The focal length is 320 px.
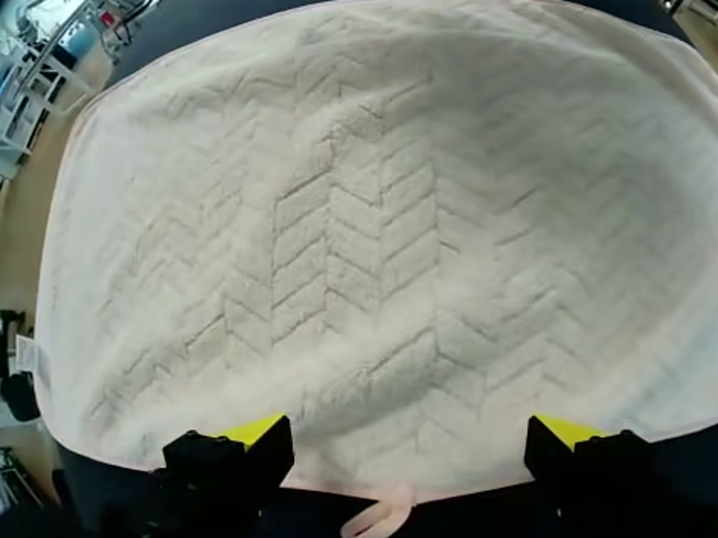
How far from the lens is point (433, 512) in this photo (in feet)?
0.378

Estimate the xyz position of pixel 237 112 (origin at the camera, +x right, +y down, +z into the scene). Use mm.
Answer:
(-81, -101, 180)

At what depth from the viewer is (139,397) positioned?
154 millimetres

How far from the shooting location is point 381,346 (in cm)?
13.5

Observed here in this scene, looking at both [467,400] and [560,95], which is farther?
[560,95]

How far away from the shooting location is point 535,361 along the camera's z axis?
4.78 inches

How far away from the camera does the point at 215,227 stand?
6.44 inches

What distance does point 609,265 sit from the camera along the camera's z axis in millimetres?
123

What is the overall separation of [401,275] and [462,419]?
2.72 inches

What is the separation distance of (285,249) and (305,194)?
0.095ft

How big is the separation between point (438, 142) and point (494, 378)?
116 mm

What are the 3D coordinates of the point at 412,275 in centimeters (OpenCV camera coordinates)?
(2.3, 0.3, 13.9)

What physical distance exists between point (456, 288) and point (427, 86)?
4.56 inches

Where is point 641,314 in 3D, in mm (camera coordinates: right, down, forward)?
(139, 20, 114)

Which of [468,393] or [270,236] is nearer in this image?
[468,393]

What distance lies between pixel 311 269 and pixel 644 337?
169 mm

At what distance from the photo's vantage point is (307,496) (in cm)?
12.8

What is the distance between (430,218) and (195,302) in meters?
0.127

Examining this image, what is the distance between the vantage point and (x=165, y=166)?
0.603ft

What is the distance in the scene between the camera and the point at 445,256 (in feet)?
0.453

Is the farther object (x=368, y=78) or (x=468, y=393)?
(x=368, y=78)
